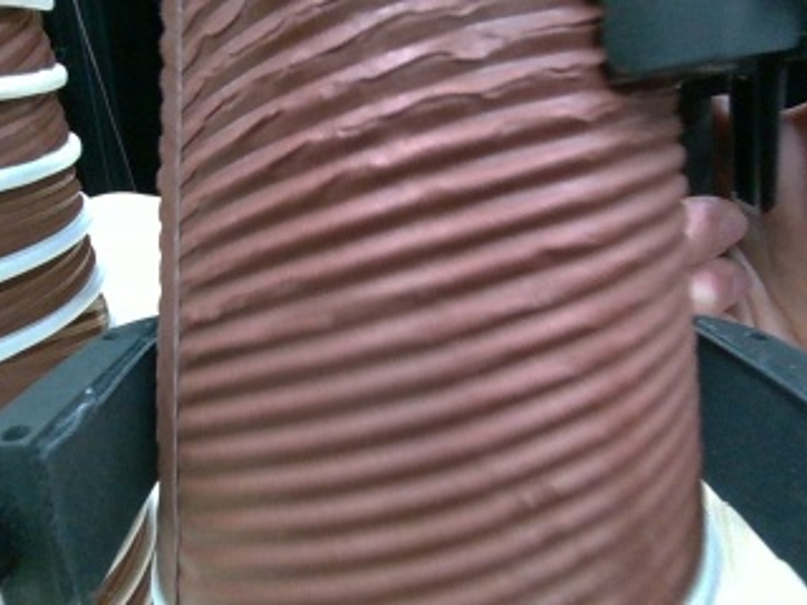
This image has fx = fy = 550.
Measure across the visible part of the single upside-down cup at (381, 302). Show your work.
Physical size ≈ 6.2 cm
Edges: (180, 302), (689, 302)
Size in pixels = 689 - 180 = 509 px
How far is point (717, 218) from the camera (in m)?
0.13
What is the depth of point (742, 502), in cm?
7.3
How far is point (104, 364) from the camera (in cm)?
7.5
